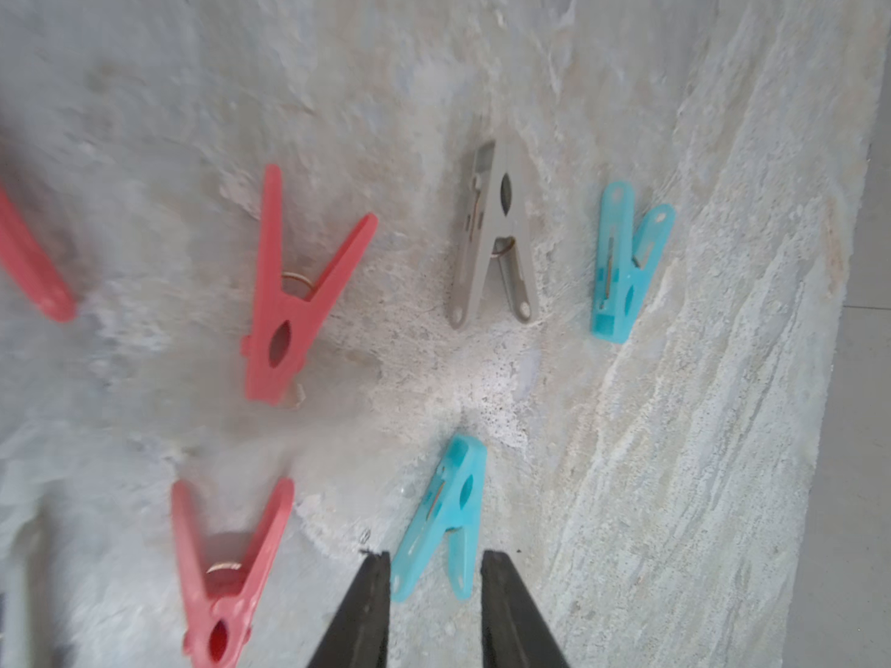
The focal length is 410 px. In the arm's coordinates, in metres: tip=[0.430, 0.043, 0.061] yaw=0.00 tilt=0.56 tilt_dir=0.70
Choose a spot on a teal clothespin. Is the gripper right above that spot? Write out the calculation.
Teal clothespin: pixel (449, 506)
Going straight down, the gripper lands at: (377, 483)
Error right in the picture ≈ 0.022 m
Error up in the picture ≈ -0.007 m
Picture right, in the arm's axes = (cos(yaw), sin(yaw)) = (cos(0.00), sin(0.00)) = (1.000, 0.000)
Picture up, in the arm's axes = (-sin(yaw), cos(yaw)) = (0.000, 1.000)
Move = error right × picture right + error up × picture up = 0.022 × (1.000, 0.000) + (-0.007) × (0.000, 1.000) = (0.022, -0.007) m
Goal = tip + move = (0.430, 0.043) + (0.022, -0.007) = (0.452, 0.036) m
Length of the move = √(0.022² + (-0.007)²) = 0.023 m
Lined up (within 0.02 m)? 0.023 ≥ 0.02, so no
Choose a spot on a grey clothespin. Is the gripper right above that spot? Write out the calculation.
Grey clothespin: pixel (496, 233)
Going straight down, the gripper lands at: (377, 483)
Error right in the picture ≈ 0.035 m
Error up in the picture ≈ 0.076 m
Picture right, in the arm's axes = (cos(yaw), sin(yaw)) = (cos(0.00), sin(0.00)) = (1.000, 0.000)
Picture up, in the arm's axes = (-sin(yaw), cos(yaw)) = (0.000, 1.000)
Move = error right × picture right + error up × picture up = 0.035 × (1.000, 0.000) + 0.076 × (0.000, 1.000) = (0.035, 0.076) m
Goal = tip + move = (0.430, 0.043) + (0.035, 0.076) = (0.465, 0.119) m
Length of the move = √(0.035² + 0.076²) = 0.084 m
Lined up (within 0.02 m)? 0.084 ≥ 0.02, so no
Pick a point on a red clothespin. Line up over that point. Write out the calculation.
Red clothespin: pixel (290, 313)
Going straight down, the gripper lands at: (377, 483)
Error right in the picture ≈ -0.027 m
Error up in the picture ≈ 0.054 m
Picture right, in the arm's axes = (cos(yaw), sin(yaw)) = (cos(0.00), sin(0.00)) = (1.000, 0.000)
Picture up, in the arm's axes = (-sin(yaw), cos(yaw)) = (0.000, 1.000)
Move = error right × picture right + error up × picture up = -0.027 × (1.000, 0.000) + 0.054 × (0.000, 1.000) = (-0.027, 0.054) m
Goal = tip + move = (0.430, 0.043) + (-0.027, 0.054) = (0.403, 0.097) m
Length of the move = √((-0.027)² + 0.054²) = 0.060 m
Lined up to begin with (within 0.02 m)? 0.060 ≥ 0.02, so no
